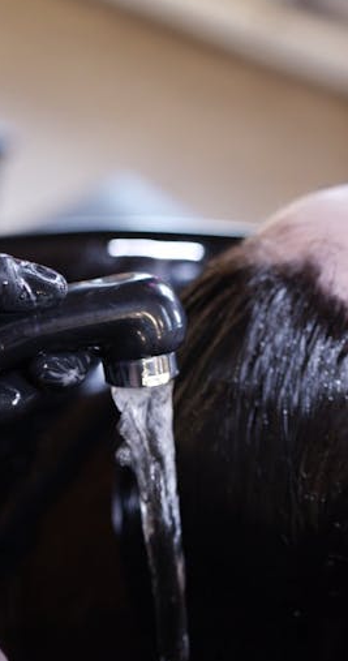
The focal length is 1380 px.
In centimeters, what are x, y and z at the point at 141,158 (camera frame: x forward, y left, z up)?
(287, 7, 36)

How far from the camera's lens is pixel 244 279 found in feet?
2.41

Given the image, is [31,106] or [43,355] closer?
[43,355]

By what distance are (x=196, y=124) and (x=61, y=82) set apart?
43 cm

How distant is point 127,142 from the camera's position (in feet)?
9.69

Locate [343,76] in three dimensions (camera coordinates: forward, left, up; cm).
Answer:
(308, -38, 56)

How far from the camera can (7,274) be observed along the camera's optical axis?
560mm

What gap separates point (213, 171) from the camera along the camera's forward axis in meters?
2.77

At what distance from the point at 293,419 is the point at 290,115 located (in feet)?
7.73

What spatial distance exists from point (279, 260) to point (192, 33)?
2827mm

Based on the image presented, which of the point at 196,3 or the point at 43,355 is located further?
the point at 196,3

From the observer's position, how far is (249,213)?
2.59 metres

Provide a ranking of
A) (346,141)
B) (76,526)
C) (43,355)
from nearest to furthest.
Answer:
(43,355) < (76,526) < (346,141)

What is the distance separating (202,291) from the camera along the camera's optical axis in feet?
2.47

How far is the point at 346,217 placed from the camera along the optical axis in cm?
74

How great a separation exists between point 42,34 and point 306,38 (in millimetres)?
739

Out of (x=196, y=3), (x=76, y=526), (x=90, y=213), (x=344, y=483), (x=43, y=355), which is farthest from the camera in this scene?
(x=196, y=3)

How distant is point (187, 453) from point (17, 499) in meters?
0.19

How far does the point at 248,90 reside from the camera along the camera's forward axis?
3130 mm

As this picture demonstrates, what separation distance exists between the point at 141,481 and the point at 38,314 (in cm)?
15

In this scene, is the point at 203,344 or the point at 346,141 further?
the point at 346,141

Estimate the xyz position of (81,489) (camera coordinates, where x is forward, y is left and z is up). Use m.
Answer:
(0.90, 0.06, -0.10)

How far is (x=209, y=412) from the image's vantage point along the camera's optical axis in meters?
0.72
